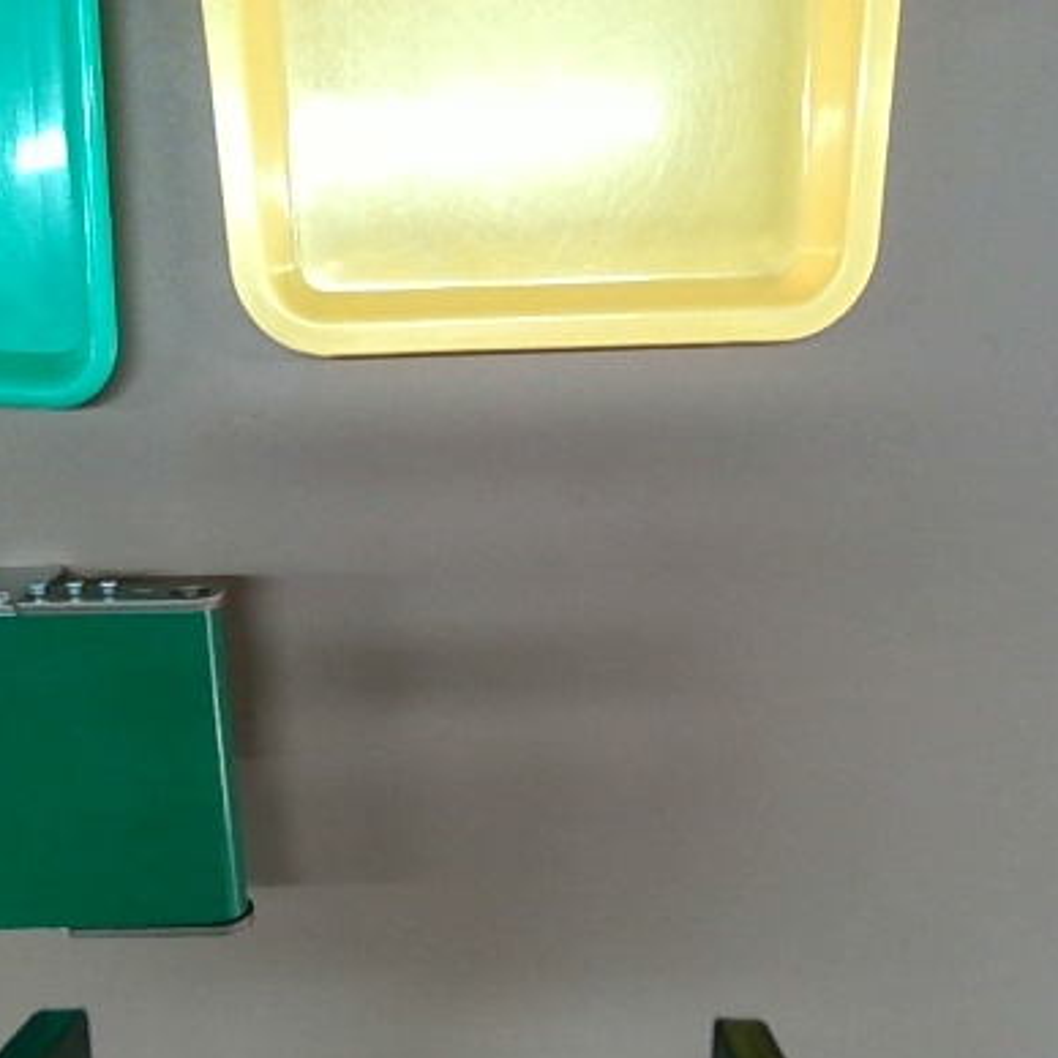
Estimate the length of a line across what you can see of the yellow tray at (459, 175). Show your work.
True span ≈ 26.3 cm
Edges: (224, 177), (882, 177)
Span in the image = 882 - 224 = 658 px
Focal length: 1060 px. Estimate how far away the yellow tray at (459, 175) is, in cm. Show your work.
Distance from the camera = focal length × true span / span in the image = 1060 × 26.3 / 658 = 42.4 cm
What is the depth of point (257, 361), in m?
0.463
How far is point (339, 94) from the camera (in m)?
0.427
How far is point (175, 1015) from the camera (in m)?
0.582
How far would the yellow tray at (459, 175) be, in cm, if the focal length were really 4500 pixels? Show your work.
Distance from the camera = focal length × true span / span in the image = 4500 × 26.3 / 658 = 179.9 cm
